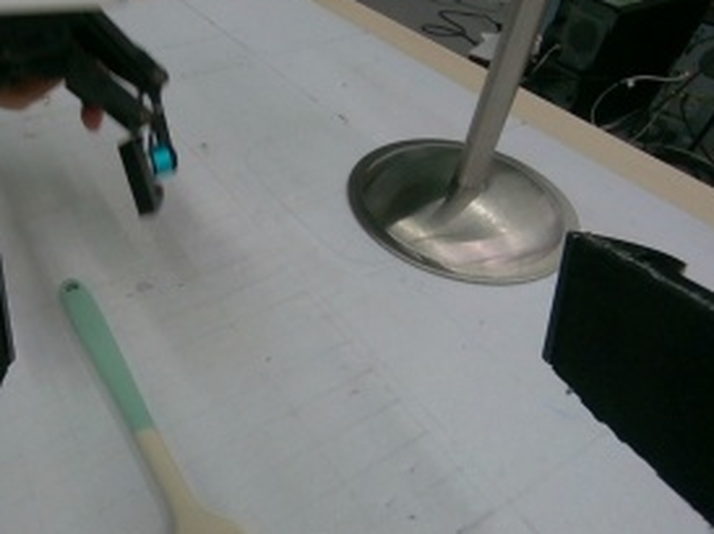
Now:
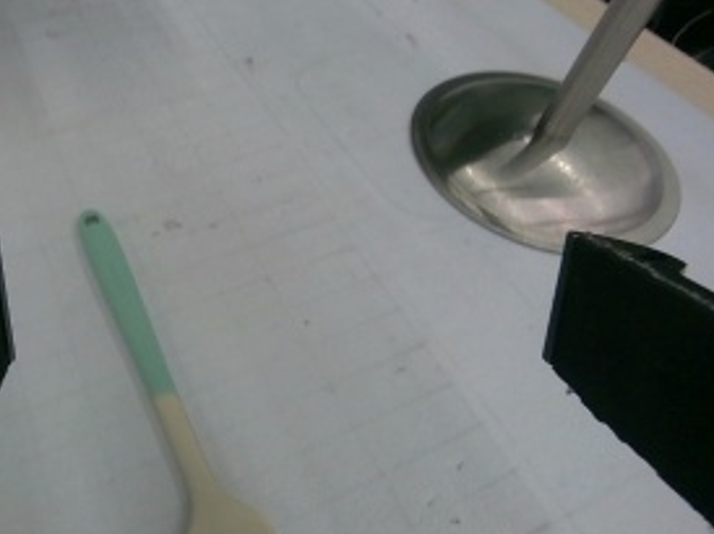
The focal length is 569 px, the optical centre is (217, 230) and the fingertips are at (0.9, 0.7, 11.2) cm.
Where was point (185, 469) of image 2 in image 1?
[167, 493]
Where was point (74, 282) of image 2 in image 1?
[58, 342]
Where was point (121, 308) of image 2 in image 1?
[101, 360]
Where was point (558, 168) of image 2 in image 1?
[478, 214]
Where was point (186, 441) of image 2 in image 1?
[166, 469]
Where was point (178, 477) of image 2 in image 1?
[161, 501]
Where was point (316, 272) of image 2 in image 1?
[274, 316]
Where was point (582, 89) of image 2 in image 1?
[482, 145]
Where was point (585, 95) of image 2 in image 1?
[485, 147]
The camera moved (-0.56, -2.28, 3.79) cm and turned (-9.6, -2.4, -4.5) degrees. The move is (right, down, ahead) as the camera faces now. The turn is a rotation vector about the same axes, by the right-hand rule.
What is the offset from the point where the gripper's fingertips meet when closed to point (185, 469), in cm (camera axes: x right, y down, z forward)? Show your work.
Same point in image 1: (167, 493)
Lens distortion: small
Without the rotation = (167, 493) rotated by (9.6, 2.4, 4.5) degrees = (178, 381)
Shift in y = 381 - 469 = -88 px
Pixels from centre = 381 - 230 = 151 px
Depth = (focal length * move down - pixels from centre * move ahead) / shift = (569 * (-2.28) - 151 * 3.79) / (-88) = (-1297.32 - 572.29) / (-88) = -1869.61 / (-88) = 21.2 cm
Right of the camera = (x - centre x) * depth / focal length = (185 - 217) * 21.2 / 569 = -1.2 cm
Down from the camera = (y - centre y) * depth / focal length = (469 - 230) * 21.2 / 569 = 8.9 cm
Offset = (right, down, depth) - fingertips = (-1.2, 8.9, 21.2) - (0.9, 0.7, 11.2) = (-2.1, 8.2, 10.0) cm
If I closed now, would that point be between the fingertips? no
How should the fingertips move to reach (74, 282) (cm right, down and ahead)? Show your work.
Same point in image 1: (58, 342)
Lens distortion: small
Without the rotation = (58, 342) rotated by (9.6, 2.4, 4.5) degrees = (81, 233)
Shift in y = 233 - 282 = -49 px
Pixels from centre = 233 - 230 = 3 px
Depth = (focal length * move down - pixels from centre * move ahead) / shift = (569 * (-2.28) - 3 * 3.79) / (-49) = (-1297.32 - 11.37) / (-49) = -1308.69 / (-49) = 26.7 cm
Right of the camera = (x - centre x) * depth / focal length = (74 - 217) * 26.7 / 569 = -6.7 cm
Down from the camera = (y - centre y) * depth / focal length = (282 - 230) * 26.7 / 569 = 2.4 cm
Offset = (right, down, depth) - fingertips = (-6.7, 2.4, 26.7) - (0.9, 0.7, 11.2) = (-7.6, 1.7, 15.5) cm
If I closed now, would that point be between the fingertips? no
